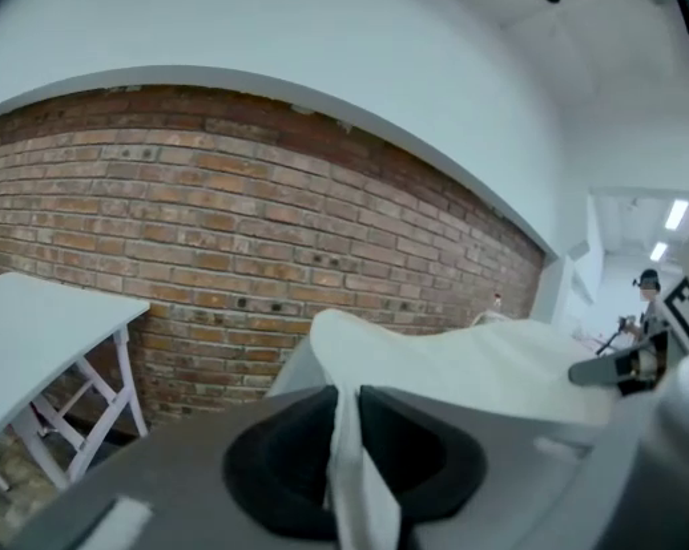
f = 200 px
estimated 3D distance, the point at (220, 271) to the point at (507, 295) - 160.6 cm
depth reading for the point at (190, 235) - 50.7 cm
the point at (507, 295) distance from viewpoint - 114.4 cm
